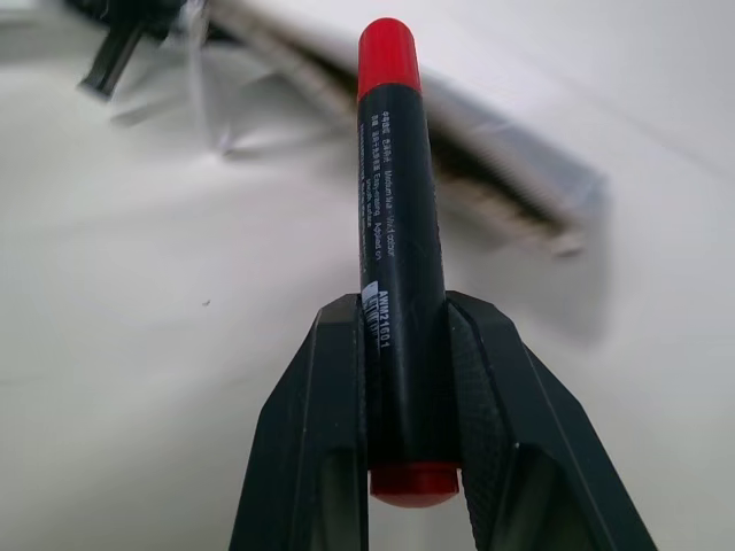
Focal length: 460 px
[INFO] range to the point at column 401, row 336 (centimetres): 8.3
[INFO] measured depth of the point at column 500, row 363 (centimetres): 6.7
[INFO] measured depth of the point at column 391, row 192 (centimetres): 10.0
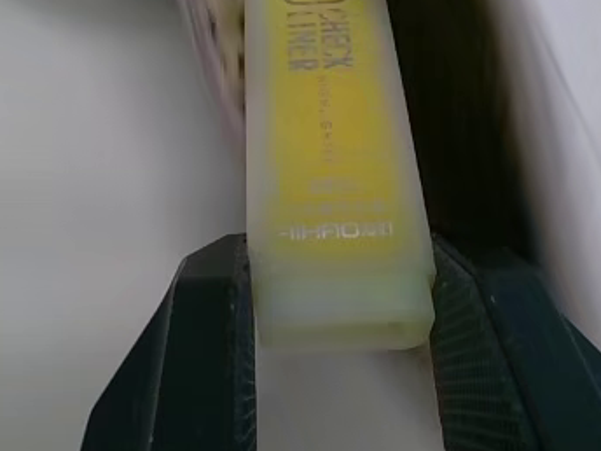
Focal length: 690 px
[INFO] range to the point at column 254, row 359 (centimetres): 7.8
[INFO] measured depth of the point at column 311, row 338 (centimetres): 8.9
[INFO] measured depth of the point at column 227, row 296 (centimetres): 7.5
